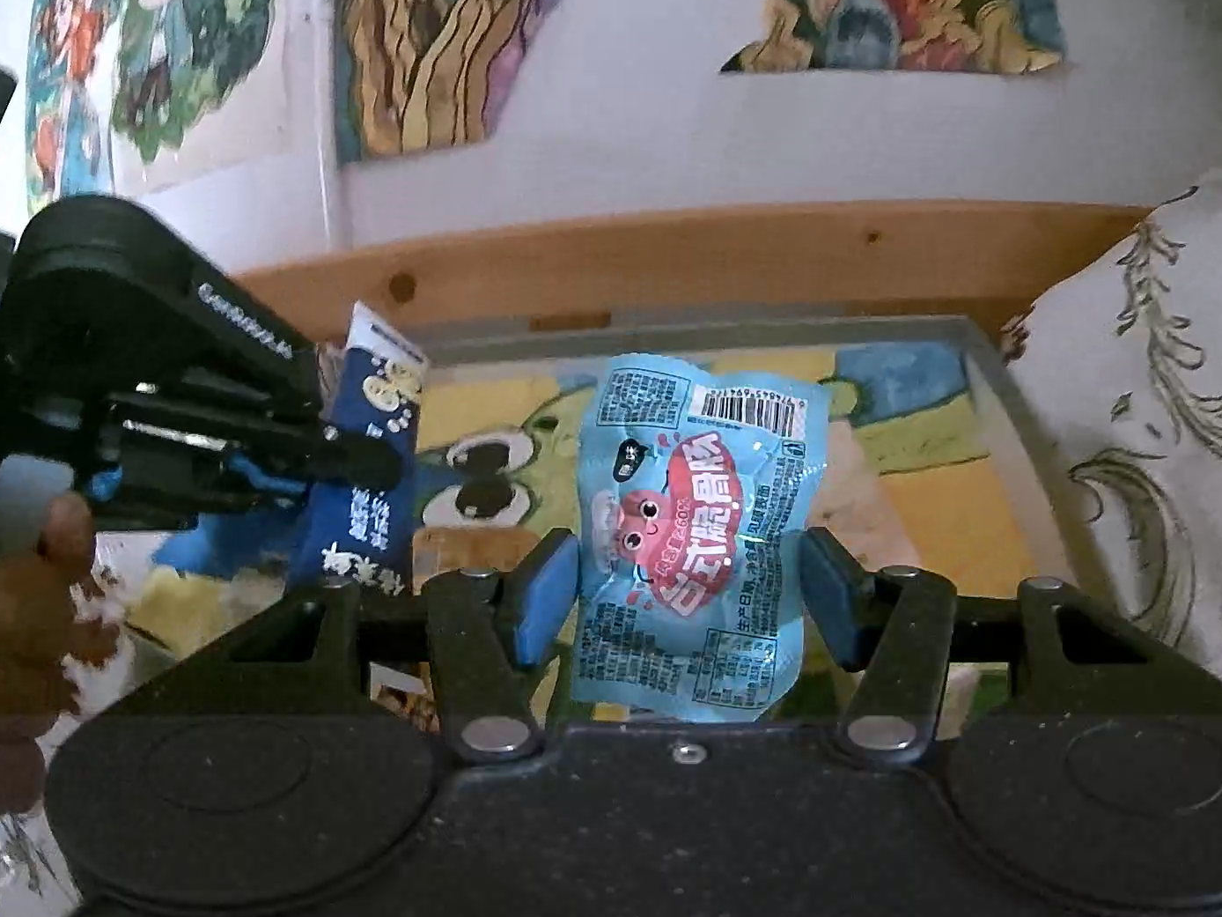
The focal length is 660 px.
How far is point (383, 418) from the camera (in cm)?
21.4
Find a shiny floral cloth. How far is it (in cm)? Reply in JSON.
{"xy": [1218, 424], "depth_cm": 18.3}
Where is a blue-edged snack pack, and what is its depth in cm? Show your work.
Location: (699, 471)
Opposite edges: (581, 527), (797, 552)
Size in pixels = √((797 - 581)² + (552 - 527)²) = 217 px
Actual size ≈ 4.4 cm
Distance from the camera = focal length · actual size / size in pixels = 660 · 4.4 / 217 = 13.4 cm
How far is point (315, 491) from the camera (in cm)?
17.6
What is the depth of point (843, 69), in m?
0.383
